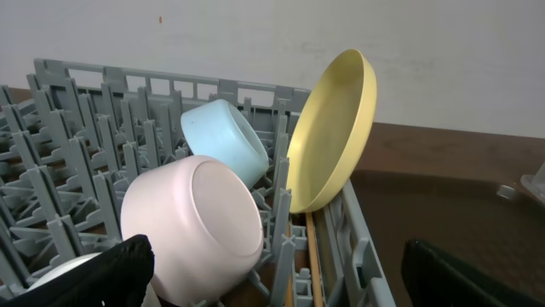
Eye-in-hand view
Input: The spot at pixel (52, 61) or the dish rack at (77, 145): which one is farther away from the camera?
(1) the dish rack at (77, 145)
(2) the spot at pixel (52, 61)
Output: 2
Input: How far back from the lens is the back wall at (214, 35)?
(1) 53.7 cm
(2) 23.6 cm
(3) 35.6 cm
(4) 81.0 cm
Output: 1
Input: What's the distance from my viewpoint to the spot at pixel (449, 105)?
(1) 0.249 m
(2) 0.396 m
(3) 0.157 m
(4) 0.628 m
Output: 4
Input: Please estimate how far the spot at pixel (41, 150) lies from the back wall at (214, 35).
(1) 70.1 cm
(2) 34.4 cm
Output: 2
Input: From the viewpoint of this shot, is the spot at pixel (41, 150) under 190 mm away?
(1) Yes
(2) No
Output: 2
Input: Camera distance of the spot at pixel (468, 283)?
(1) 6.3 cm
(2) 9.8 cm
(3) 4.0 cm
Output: 1
